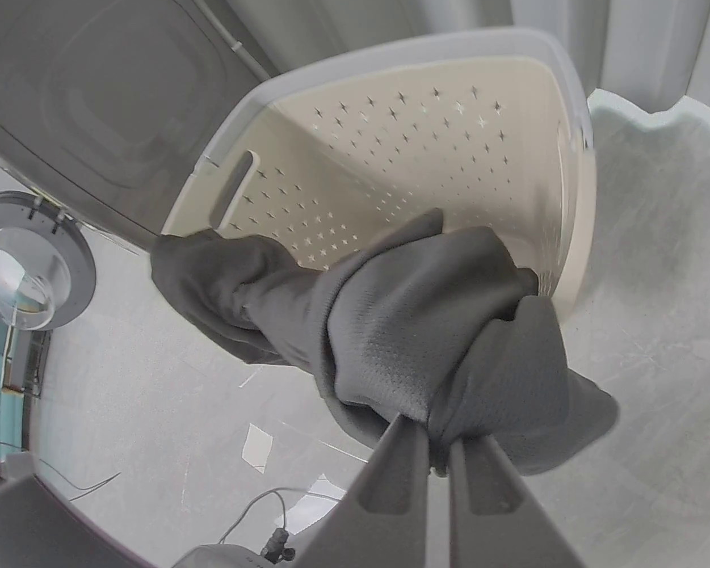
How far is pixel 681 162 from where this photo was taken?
1.008 feet

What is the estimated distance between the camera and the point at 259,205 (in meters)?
0.394

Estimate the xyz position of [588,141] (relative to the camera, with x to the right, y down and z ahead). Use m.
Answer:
(0.115, -0.071, 0.106)

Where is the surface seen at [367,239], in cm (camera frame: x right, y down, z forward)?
(2.3, -8.5, 57.4)

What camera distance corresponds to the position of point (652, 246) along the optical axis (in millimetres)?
320

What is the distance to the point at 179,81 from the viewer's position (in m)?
0.405

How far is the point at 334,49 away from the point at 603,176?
62.5 centimetres

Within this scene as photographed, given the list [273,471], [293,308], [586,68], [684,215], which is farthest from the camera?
[273,471]

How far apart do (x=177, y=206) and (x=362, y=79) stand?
0.251 m

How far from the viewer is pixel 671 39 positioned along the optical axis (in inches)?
7.60

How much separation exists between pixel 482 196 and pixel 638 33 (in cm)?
44.2

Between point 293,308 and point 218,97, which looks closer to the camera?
point 293,308

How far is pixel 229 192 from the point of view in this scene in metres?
0.361

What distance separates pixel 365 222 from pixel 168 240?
34.6 cm

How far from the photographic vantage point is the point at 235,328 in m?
0.267

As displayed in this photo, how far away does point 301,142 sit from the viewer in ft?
1.306

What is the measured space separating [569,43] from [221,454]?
1.111 m

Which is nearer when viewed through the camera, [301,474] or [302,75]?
[302,75]

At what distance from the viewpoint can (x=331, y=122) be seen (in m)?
0.358

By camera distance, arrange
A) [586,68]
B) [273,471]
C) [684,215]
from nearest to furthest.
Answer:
[684,215], [586,68], [273,471]

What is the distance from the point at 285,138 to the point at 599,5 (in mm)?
570

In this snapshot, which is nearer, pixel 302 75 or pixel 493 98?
pixel 493 98

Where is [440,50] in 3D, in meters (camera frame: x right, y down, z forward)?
(0.067, -0.214, 0.212)
